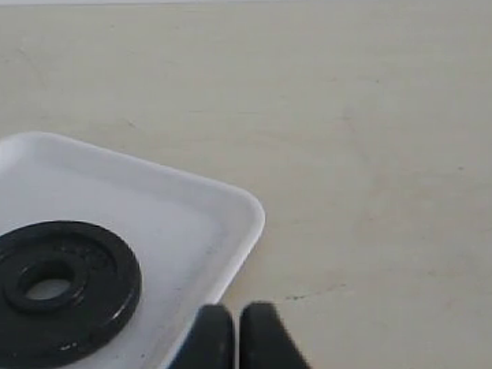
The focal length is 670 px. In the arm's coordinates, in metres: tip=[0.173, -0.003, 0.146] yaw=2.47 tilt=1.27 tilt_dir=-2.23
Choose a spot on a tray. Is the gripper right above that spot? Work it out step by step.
Tray: at (159, 213)
Spot straight below the gripper: below the picture
Gap right in the picture ≈ -0.052 m
Gap up in the picture ≈ 0.231 m
Picture right, in the arm's axes = (cos(yaw), sin(yaw)) = (cos(2.47), sin(2.47)) = (-0.783, 0.622)
Picture up, in the arm's axes = (-sin(yaw), cos(yaw)) = (-0.622, -0.783)
Move = gap right · picture right + gap up · picture up = -0.052 · (-0.783, 0.622) + 0.231 · (-0.622, -0.783) = (-0.103, -0.213) m
Target = tip + move = (0.173, -0.003) + (-0.103, -0.213) = (0.070, -0.216) m
Length of the move = √((-0.103)² + (-0.213)²) = 0.237 m
Lined up (within 0.02 m)? 0.237 ≥ 0.02, so no
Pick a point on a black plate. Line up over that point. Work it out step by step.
Black plate: at (45, 293)
Spot straight below the gripper: below the picture
Gap right in the picture ≈ -0.104 m
Gap up in the picture ≈ 0.165 m
Picture right, in the arm's axes = (cos(yaw), sin(yaw)) = (cos(2.47), sin(2.47)) = (-0.783, 0.622)
Picture up, in the arm's axes = (-sin(yaw), cos(yaw)) = (-0.622, -0.783)
Move = gap right · picture right + gap up · picture up = -0.104 · (-0.783, 0.622) + 0.165 · (-0.622, -0.783) = (-0.021, -0.194) m
Target = tip + move = (0.173, -0.003) + (-0.021, -0.194) = (0.152, -0.197) m
Length of the move = √((-0.021)² + (-0.194)²) = 0.195 m
Lined up before moving (within 0.02 m)? 0.195 ≥ 0.02, so no
